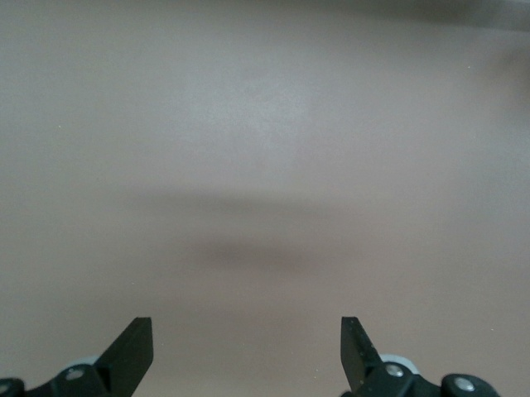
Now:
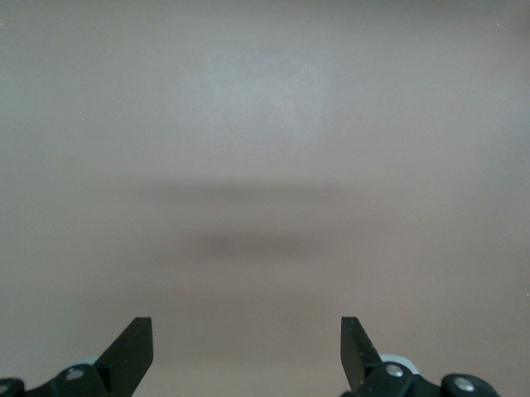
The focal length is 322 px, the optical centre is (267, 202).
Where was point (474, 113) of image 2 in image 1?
[445, 148]
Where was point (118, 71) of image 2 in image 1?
[100, 83]
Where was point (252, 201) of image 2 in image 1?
[225, 219]
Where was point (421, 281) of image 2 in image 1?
[388, 310]
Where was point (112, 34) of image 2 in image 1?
[96, 47]
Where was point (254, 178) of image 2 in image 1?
[227, 196]
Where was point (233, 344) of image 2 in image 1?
[197, 362]
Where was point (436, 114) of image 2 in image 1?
[409, 147]
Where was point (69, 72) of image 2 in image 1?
[50, 80]
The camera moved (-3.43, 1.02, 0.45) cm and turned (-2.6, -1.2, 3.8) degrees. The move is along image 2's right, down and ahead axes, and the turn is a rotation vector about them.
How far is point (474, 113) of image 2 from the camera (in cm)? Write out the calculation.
Match in image 1: (445, 148)
Lens distortion: small
Corrected for the turn = (445, 148) rotated by (2.6, 1.2, -3.8) degrees = (451, 120)
Parallax in x = 451 - 474 = -23 px
Pixels from centre = 451 - 267 = 184 px
Depth = (focal length · move right - pixels from centre · move ahead) / parallax = (322 · (-3.43) - 184 · 0.45) / (-23) = (-1104.46 - 82.8) / (-23) = -1187.26 / (-23) = 51.6 cm
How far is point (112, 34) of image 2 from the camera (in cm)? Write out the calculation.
Match in image 1: (96, 47)
Lens distortion: small
Corrected for the turn = (96, 47) rotated by (2.6, 1.2, -3.8) degrees = (90, 42)
Parallax in x = 90 - 112 = -22 px
Pixels from centre = 90 - 267 = -177 px
Depth = (focal length · move right - pixels from centre · move ahead) / parallax = (322 · (-3.43) - (-177) · 0.45) / (-22) = (-1104.46 - (-79.65)) / (-22) = -1024.81 / (-22) = 46.6 cm
